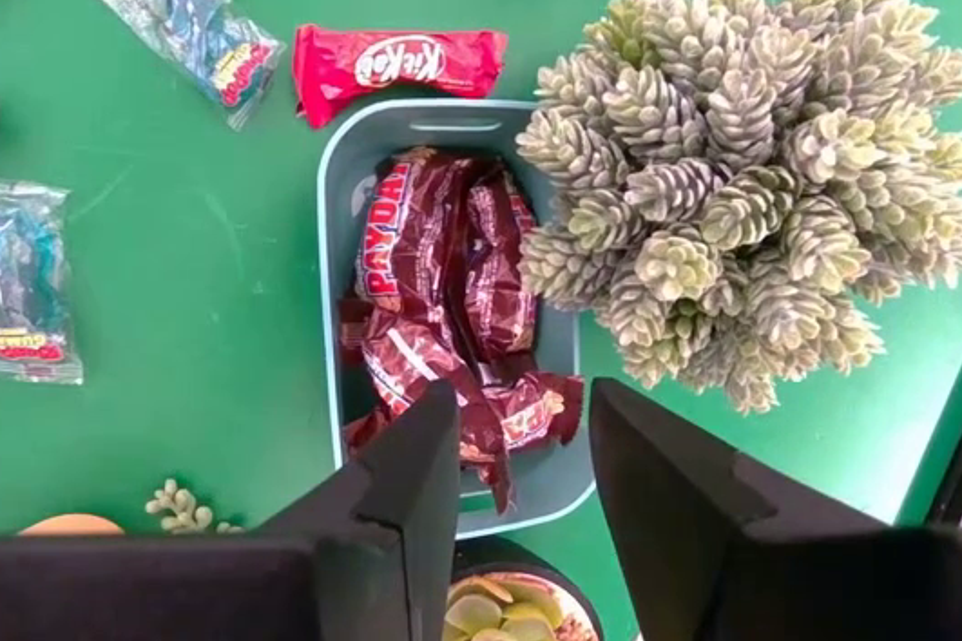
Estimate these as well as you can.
- If the gripper and the spiky plant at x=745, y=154 were listed in the camera's left-to-right order, would the spiky plant come last?
a. yes b. no
- a
- If a hook dragged the spiky plant horizontally until it reached the nearer side edge of the picture, would it move right or left?
a. left b. right
- b
